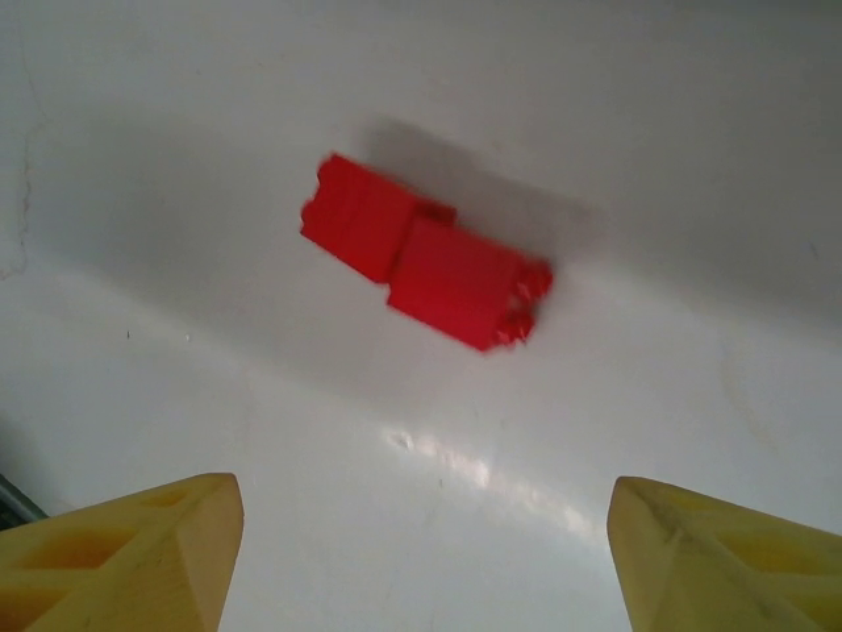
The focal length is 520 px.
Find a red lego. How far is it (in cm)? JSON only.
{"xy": [361, 213], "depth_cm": 17.2}
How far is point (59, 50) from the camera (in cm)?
29.5
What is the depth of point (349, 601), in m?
0.228
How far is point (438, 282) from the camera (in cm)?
16.1
